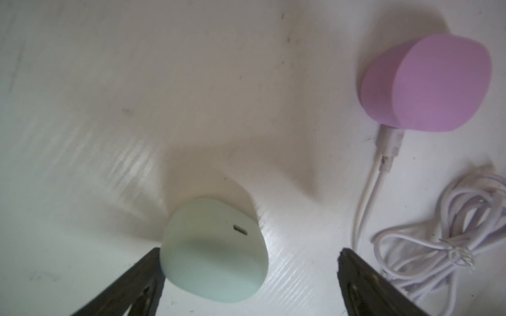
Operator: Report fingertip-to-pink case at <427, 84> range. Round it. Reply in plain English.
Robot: The pink case at <427, 84> lies roughly 12 cm from the fingertips.
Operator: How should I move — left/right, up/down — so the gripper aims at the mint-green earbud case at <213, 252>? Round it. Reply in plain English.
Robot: For a straight-on approach to the mint-green earbud case at <213, 252>, shift the end effector 2 cm left and 2 cm up.
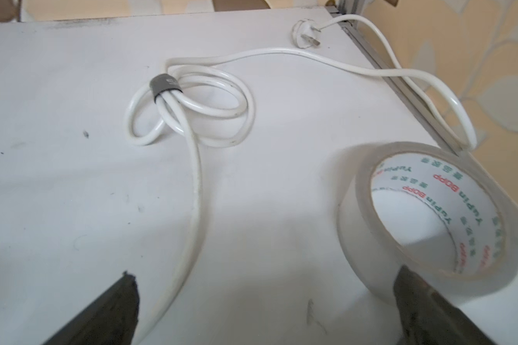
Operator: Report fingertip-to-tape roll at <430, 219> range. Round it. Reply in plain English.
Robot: The tape roll at <430, 219> lies roughly 17 cm from the fingertips.
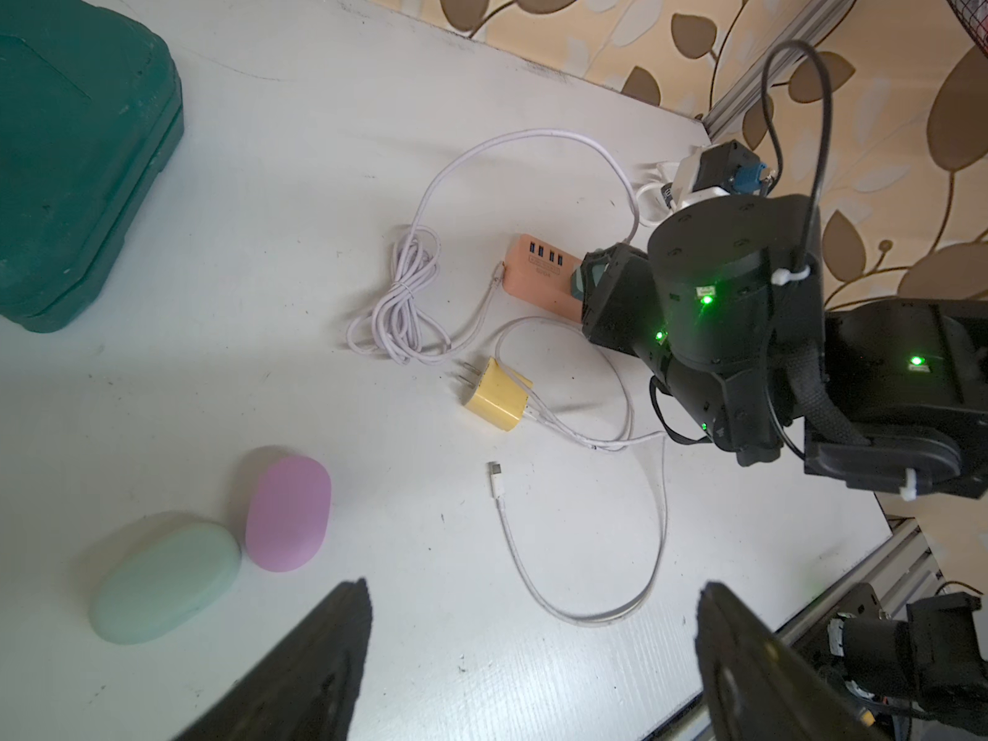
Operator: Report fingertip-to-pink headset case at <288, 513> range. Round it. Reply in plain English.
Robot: The pink headset case lies roughly 20 cm from the fingertips.
